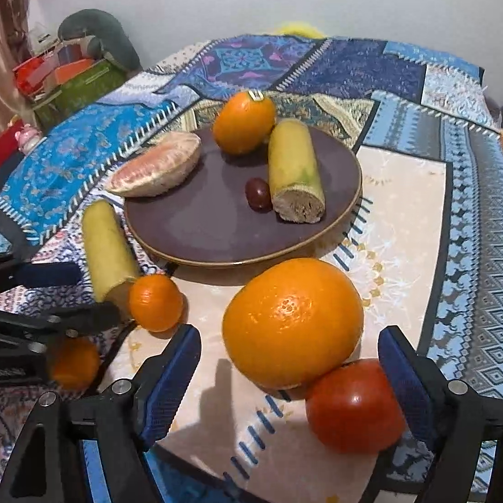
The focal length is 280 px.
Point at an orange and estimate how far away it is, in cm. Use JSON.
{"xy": [294, 322], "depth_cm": 10.3}
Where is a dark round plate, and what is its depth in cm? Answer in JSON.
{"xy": [203, 221], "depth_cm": 20.2}
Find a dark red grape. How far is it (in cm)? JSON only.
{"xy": [256, 188], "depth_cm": 20.0}
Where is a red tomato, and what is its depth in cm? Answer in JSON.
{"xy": [353, 408], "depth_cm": 10.0}
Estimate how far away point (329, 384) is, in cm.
11.0
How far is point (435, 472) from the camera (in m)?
0.041
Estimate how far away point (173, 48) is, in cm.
106.4
